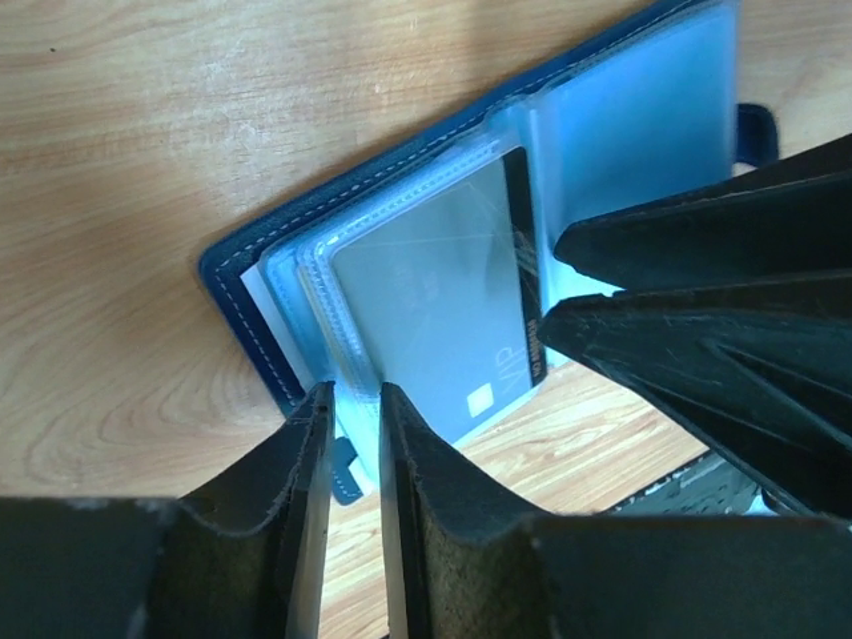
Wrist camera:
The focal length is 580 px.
**Would the grey credit card @ x=438, y=273 make it through a 0.082 m-wide passage? Answer yes or no.**
yes

**Report the depth value at the grey credit card @ x=438, y=273.**
0.144 m

